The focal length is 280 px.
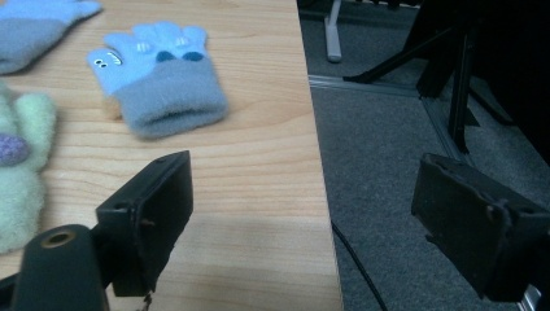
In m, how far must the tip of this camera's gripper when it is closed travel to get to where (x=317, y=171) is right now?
0.042

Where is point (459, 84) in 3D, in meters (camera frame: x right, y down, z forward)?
(0.671, -0.255, 1.014)

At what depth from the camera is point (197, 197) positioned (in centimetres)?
13.5

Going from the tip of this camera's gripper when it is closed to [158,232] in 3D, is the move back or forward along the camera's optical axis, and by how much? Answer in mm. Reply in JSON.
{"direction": "back", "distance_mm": 41}

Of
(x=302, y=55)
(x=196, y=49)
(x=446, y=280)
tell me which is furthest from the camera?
(x=446, y=280)

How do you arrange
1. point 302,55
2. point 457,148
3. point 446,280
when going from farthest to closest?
point 457,148, point 446,280, point 302,55

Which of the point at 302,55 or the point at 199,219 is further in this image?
the point at 302,55

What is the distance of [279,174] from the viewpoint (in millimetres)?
149

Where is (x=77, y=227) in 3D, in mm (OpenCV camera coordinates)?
(-43, 16, 62)

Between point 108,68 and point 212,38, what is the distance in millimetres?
90

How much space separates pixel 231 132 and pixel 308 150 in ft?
0.151

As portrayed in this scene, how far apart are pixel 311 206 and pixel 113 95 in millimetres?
132

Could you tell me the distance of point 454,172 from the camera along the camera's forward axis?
0.077 meters

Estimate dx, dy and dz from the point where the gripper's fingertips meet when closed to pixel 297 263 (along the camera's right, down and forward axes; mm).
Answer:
(1, 39, 6)

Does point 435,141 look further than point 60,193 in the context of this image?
Yes

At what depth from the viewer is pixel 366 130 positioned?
1.122 metres

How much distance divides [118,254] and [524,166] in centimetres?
136.8

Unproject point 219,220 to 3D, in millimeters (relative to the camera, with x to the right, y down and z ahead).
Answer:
(-25, 30, 128)

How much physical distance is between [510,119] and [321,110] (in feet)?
2.602

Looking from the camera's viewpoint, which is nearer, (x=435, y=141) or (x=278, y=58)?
(x=278, y=58)

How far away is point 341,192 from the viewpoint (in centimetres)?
91.1

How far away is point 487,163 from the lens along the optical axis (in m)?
1.032

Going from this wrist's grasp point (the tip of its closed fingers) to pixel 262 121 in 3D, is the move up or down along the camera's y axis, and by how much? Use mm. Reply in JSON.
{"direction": "up", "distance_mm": 28}

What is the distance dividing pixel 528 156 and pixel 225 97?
1360 mm

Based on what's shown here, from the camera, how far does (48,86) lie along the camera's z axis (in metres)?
0.179

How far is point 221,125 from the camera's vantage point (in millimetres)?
170

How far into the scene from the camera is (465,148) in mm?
1068
